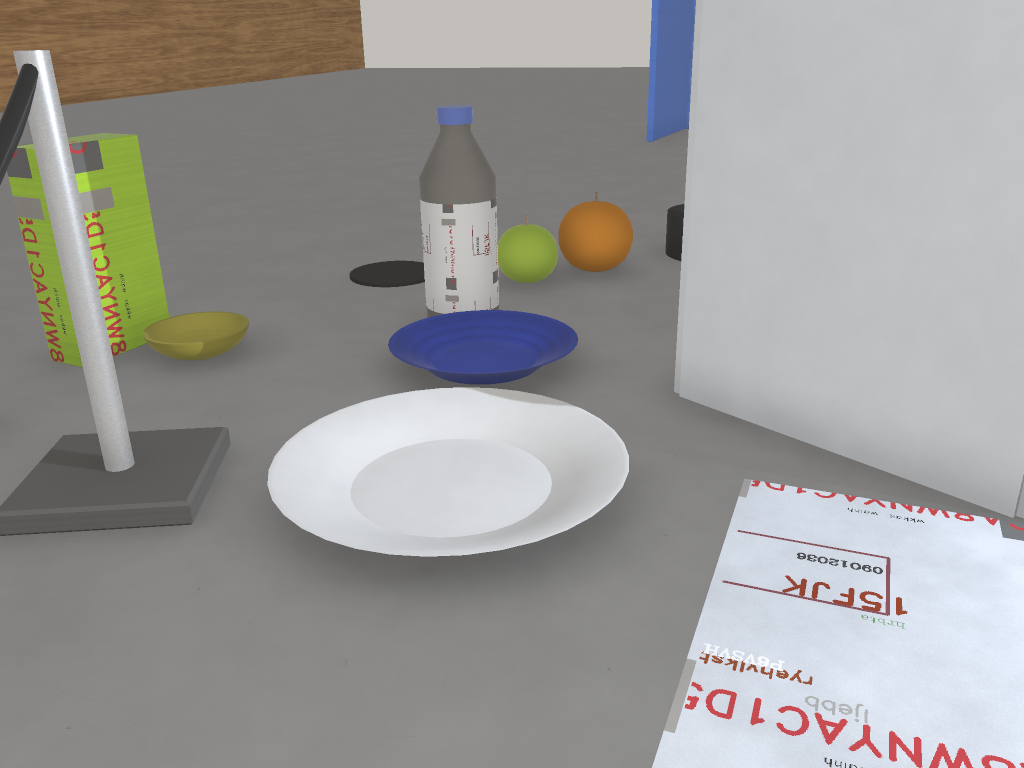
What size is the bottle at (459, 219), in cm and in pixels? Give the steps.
Physical size ≈ 17.0 cm
Endpoints: (453, 105), (464, 310)
Size in pixels = √((464 - 453)² + (310 - 105)²) = 205 px
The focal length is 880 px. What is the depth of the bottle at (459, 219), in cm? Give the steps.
Distance from the camera = focal length × physical size / size in pixels = 880 × 17.0 / 205 = 73.0 cm
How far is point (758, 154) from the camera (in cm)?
52.8
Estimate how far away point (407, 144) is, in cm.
194.0
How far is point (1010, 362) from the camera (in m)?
0.45
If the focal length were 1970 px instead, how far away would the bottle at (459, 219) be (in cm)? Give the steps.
Distance from the camera = focal length × physical size / size in pixels = 1970 × 17.0 / 205 = 163.4 cm
